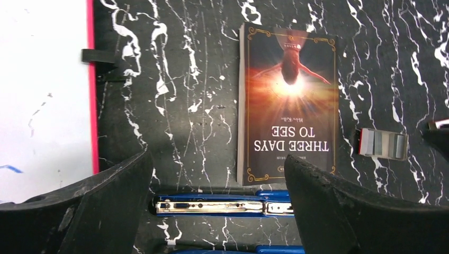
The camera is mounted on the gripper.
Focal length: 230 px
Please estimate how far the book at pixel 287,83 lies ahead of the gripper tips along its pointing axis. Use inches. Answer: ~6 in
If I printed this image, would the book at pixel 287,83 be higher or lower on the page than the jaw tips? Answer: higher
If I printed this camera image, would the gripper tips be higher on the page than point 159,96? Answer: no
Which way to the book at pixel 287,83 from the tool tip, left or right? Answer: right
